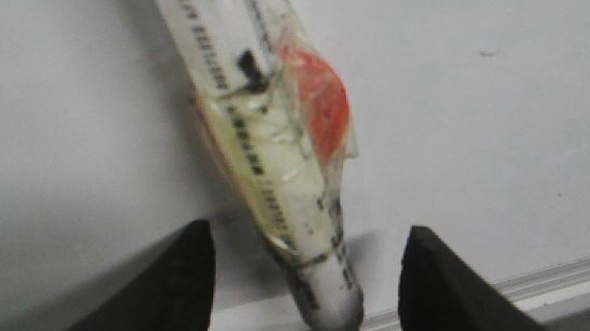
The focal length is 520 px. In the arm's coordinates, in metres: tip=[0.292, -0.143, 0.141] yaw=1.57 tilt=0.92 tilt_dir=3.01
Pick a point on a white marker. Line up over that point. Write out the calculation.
White marker: pixel (278, 176)
Spot straight below the gripper: (307, 260)
Error right in the picture ~ -0.011 m
Error up in the picture ~ 0.006 m
Picture right, in the arm's axes = (cos(yaw), sin(yaw)) = (cos(1.57), sin(1.57)) = (0.001, 1.000)
Picture up, in the arm's axes = (-sin(yaw), cos(yaw)) = (-1.000, 0.001)
Move = error right * picture right + error up * picture up = -0.011 * (0.001, 1.000) + 0.006 * (-1.000, 0.001) = (-0.006, -0.011) m
Goal = tip + move = (0.292, -0.143) + (-0.006, -0.011) = (0.286, -0.154) m
Length of the move = sqrt((-0.006)**2 + (-0.011)**2) = 0.013 m
Lined up to begin with (within 0.02 m)? 0.013 < 0.02, so yes
